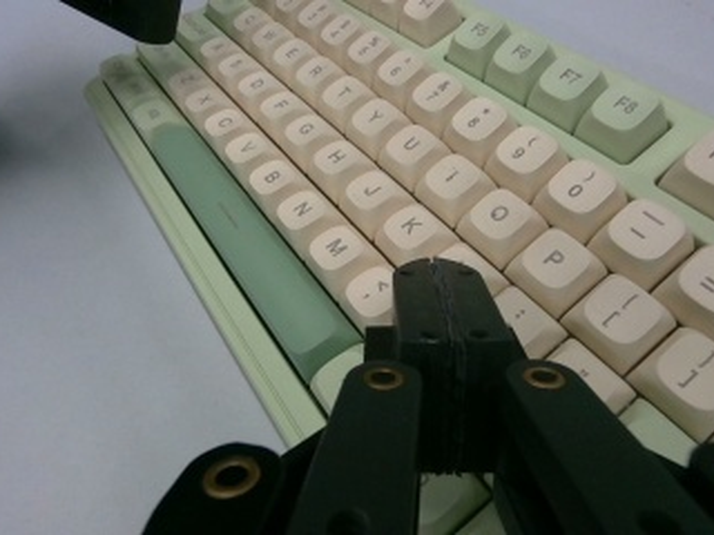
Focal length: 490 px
Which has the larger distance to the camera, the spot at (567, 246) or the spot at (431, 424)?
the spot at (567, 246)

Give me the range from the camera to the spot at (306, 159). Use centimetres.
15.8 cm

How far into the scene is the space bar near (242, 235), counting from the camera? Use centimetres.
14.6 cm

Of the spot at (413, 364) and the spot at (172, 420), which is a longer way from the camera?
the spot at (172, 420)

